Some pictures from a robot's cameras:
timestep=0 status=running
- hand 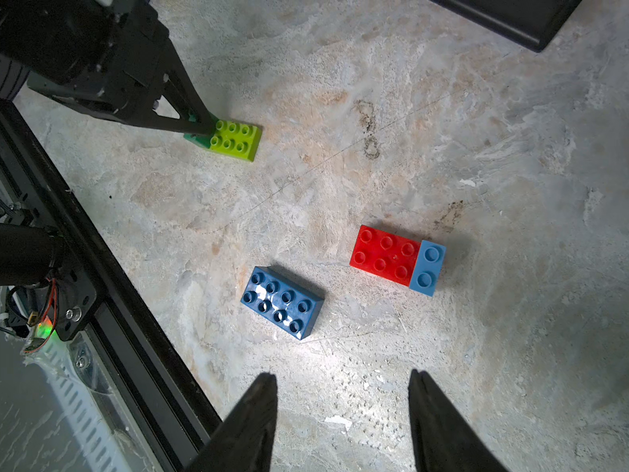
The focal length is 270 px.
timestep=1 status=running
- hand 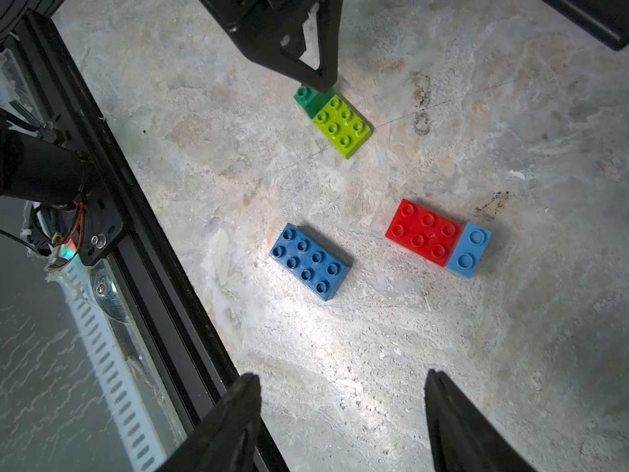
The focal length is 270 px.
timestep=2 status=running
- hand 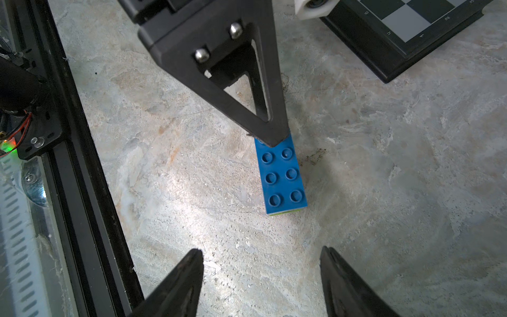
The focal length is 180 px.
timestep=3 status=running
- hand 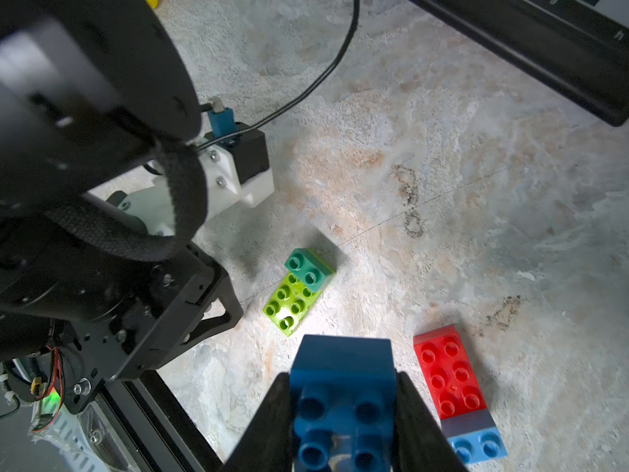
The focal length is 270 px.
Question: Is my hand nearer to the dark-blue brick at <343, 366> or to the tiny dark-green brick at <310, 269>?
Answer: the dark-blue brick

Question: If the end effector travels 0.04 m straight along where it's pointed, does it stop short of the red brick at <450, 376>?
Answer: yes

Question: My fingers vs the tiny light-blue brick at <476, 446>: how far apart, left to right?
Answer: right 0.083 m

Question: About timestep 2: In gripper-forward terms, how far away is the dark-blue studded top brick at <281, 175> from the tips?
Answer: about 0.069 m

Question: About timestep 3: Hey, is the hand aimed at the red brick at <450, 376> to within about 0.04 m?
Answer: no

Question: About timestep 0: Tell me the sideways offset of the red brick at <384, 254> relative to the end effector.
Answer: right 0.034 m

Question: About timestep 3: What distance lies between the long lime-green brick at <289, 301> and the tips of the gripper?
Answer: about 0.128 m

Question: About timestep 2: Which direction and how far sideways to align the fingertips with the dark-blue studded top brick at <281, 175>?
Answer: right 0.019 m

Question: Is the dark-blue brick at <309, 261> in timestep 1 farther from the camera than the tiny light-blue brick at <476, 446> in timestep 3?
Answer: yes

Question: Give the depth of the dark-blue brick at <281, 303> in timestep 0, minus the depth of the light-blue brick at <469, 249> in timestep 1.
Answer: 0.045 m

